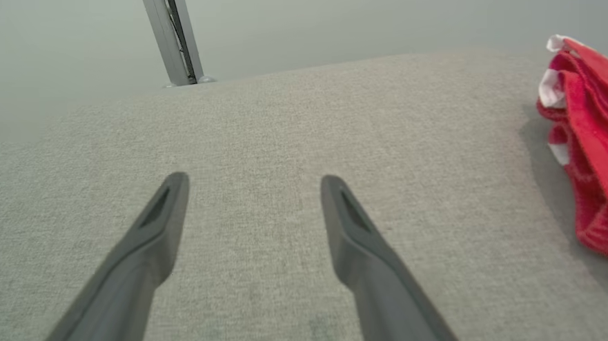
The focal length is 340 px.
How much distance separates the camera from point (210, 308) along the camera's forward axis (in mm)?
154

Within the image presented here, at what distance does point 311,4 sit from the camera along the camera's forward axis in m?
0.60

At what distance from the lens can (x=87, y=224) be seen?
0.20m

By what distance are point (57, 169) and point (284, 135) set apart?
18.2 centimetres

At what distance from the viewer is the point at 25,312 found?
15.2 cm

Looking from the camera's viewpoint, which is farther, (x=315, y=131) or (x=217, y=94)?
(x=217, y=94)

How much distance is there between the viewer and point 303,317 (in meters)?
0.15

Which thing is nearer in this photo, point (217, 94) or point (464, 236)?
point (464, 236)

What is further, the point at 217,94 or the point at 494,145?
the point at 217,94

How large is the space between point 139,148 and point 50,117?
15.9 cm

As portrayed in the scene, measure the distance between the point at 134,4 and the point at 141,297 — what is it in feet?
2.10

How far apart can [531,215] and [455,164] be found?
0.162 feet

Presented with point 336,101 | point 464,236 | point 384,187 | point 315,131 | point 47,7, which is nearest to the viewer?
point 464,236

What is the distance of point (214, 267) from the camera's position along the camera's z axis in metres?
0.17

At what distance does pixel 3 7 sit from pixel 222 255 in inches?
26.99

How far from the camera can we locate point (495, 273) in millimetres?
167

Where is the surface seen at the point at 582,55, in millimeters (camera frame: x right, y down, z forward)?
(157, -65, 205)

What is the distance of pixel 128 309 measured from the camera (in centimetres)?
6.3

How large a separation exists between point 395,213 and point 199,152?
144 mm

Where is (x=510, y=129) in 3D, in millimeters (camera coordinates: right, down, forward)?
(141, -28, 250)

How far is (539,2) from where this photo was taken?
25.25 inches

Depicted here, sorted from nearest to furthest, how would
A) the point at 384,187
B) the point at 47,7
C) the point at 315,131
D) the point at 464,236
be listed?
the point at 464,236 → the point at 384,187 → the point at 315,131 → the point at 47,7

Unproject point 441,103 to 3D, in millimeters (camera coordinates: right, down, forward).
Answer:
(107, -53, 281)
